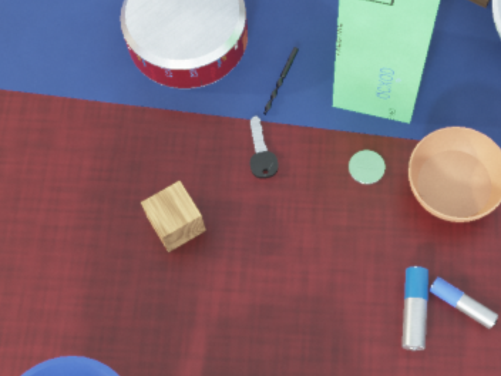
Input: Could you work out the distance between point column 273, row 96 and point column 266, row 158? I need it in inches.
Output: 1.9
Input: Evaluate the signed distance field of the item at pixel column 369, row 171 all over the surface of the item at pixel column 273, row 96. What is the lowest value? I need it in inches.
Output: 2.6
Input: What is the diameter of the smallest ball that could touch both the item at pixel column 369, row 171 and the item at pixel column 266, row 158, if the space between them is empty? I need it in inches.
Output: 1.9
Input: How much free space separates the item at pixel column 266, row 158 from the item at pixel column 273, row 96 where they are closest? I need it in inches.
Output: 0.2
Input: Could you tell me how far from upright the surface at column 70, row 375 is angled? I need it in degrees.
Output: 5
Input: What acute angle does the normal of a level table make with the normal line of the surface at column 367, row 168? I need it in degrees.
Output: 0
